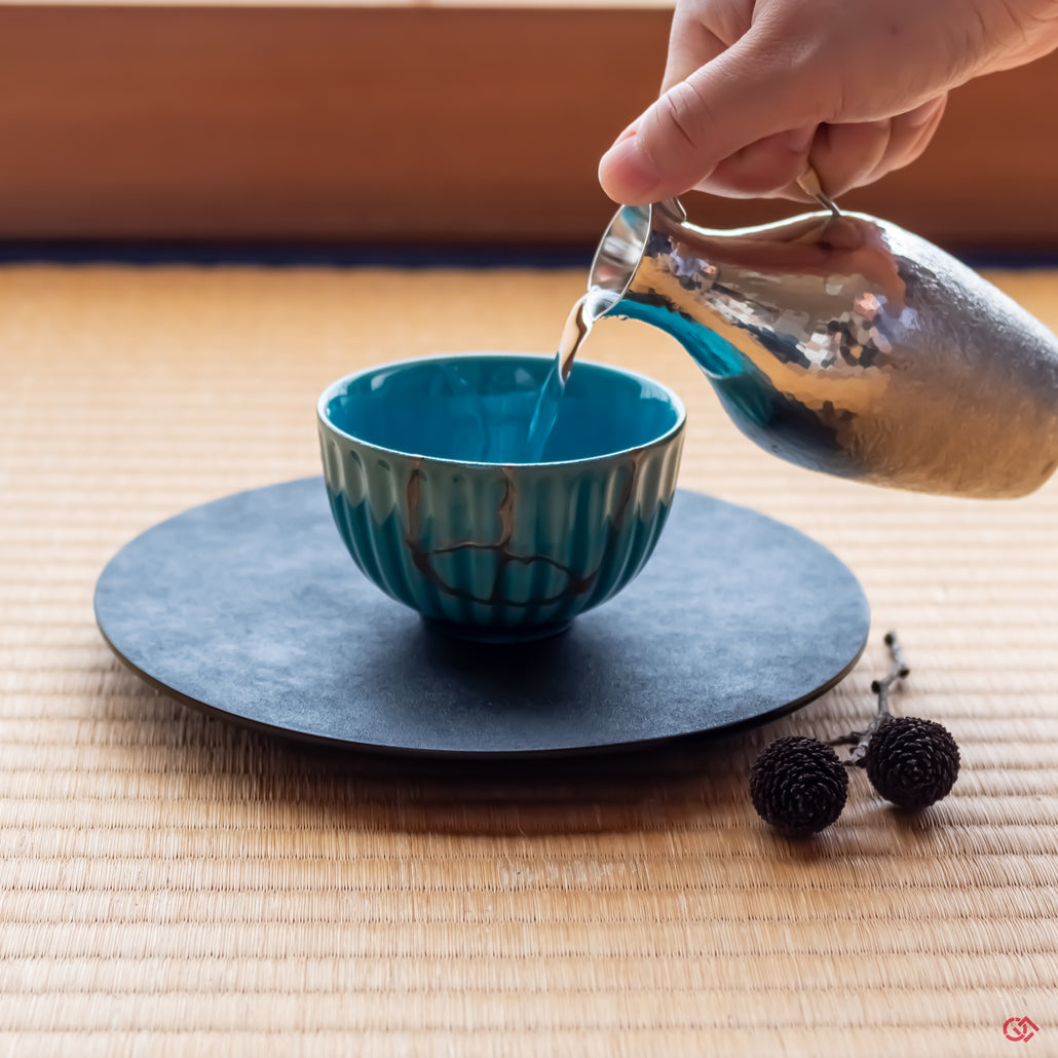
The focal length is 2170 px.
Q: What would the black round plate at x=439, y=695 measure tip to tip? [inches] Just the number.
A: 7.6
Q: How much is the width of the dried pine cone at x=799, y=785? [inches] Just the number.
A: 0.9
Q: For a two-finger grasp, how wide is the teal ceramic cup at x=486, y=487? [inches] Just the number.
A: 3.4
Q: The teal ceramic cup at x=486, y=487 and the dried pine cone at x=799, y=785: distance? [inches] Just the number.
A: 4.0
